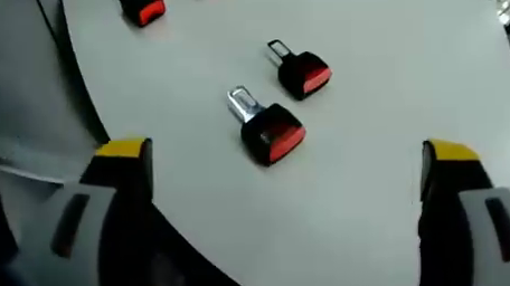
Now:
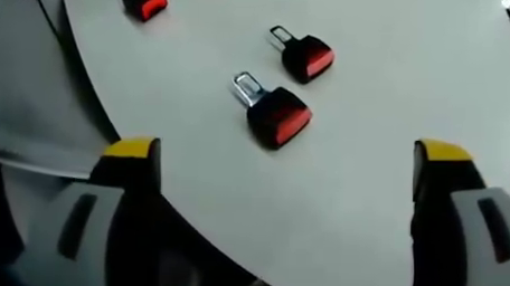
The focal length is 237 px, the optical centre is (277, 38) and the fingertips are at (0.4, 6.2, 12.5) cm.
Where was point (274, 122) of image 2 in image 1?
[268, 140]
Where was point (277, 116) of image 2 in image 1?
[272, 133]
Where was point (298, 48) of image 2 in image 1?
[295, 64]
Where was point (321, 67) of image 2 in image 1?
[317, 84]
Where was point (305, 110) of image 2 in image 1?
[300, 128]
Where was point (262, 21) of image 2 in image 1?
[260, 34]
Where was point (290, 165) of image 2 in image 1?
[282, 182]
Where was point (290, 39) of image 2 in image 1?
[287, 54]
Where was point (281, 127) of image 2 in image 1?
[274, 145]
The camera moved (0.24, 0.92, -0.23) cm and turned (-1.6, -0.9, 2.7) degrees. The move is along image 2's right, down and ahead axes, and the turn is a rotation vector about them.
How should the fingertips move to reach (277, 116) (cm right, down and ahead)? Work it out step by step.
In image 1: (272, 133)
Lens distortion: small
Without the rotation = (272, 133) rotated by (1.6, 0.9, -2.7) degrees = (280, 125)
Disparity in y = 125 - 116 = 9 px, too small to triangulate
Estimated depth ≈ 20.6 cm
Right of the camera ≈ 0.0 cm
Down from the camera ≈ 7.0 cm
Offset = (right, down, depth) - fingertips = (0.0, 7.0, 20.6) - (0.4, 6.2, 12.5) = (-0.4, 0.8, 8.1) cm
Between the fingers? no
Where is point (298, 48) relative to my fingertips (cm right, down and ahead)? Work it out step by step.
In image 1: (295, 64)
Lens distortion: small
Without the rotation = (295, 64) rotated by (1.6, 0.9, -2.7) degrees = (300, 56)
Disparity in y = 56 - 48 = 8 px, too small to triangulate
Estimated depth ≈ 27.3 cm
Right of the camera = (x - centre x) × depth / focal length = (298 - 277) × 27.3 / 237 = 2.4 cm
Down from the camera = (y - centre y) × depth / focal length = (48 - 38) × 27.3 / 237 = 1.2 cm
Offset = (right, down, depth) - fingertips = (2.4, 1.2, 27.3) - (0.4, 6.2, 12.5) = (2.0, -5.0, 14.8) cm
Between the fingers? no
